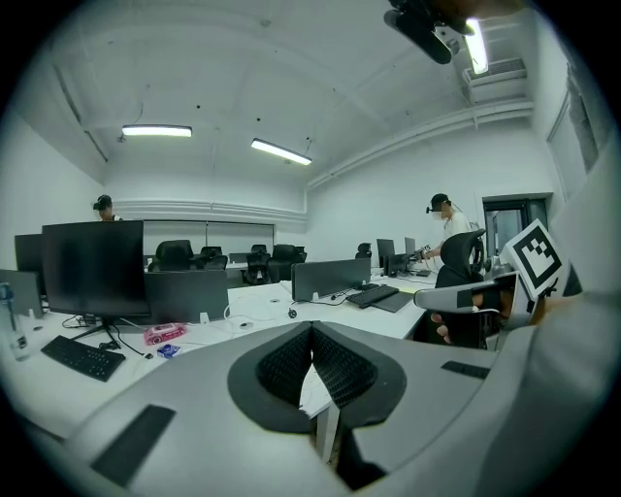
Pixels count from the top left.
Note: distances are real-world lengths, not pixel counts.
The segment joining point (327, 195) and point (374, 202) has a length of 1.33m.
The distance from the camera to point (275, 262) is 1.75m.
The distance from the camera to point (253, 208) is 3.18m.
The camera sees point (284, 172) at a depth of 3.65m.
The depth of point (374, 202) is 2.62m.
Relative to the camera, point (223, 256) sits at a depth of 2.15m.
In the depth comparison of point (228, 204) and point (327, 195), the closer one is point (228, 204).
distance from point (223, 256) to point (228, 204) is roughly 1.32m
